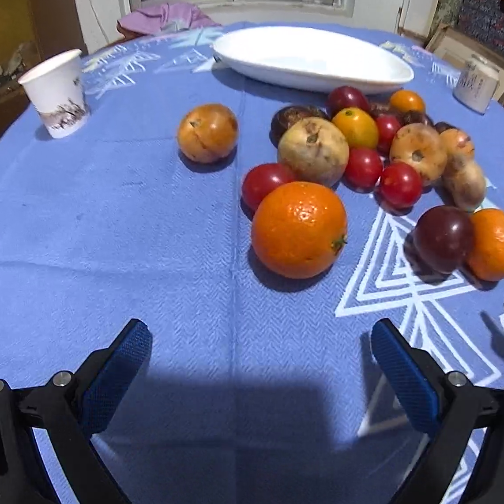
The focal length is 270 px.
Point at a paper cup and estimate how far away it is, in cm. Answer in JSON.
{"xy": [54, 88], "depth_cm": 17.3}
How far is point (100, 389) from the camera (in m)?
0.065
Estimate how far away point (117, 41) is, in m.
0.756
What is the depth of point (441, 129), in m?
0.193
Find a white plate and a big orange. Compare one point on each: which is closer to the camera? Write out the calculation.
White plate: pixel (299, 58), depth ≈ 31.1 cm
Big orange: pixel (299, 229), depth ≈ 10.9 cm
Comparison: 10.9 < 31.1
Closer to the camera: big orange
